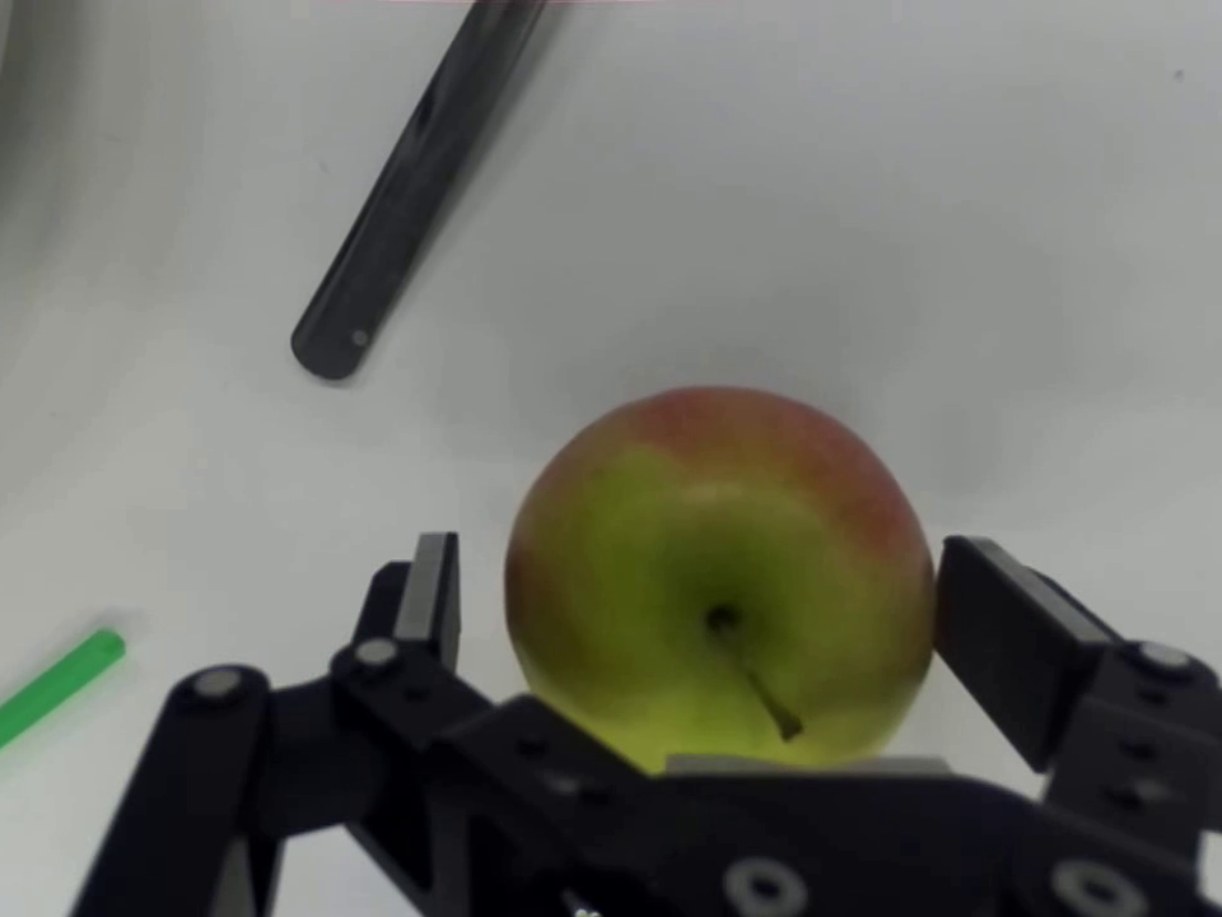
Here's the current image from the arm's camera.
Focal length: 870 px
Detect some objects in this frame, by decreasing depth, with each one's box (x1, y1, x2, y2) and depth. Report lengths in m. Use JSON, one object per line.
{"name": "black knife handle", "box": [291, 0, 545, 380], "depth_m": 0.181}
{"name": "red and green apple", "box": [505, 387, 934, 771], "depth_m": 0.128}

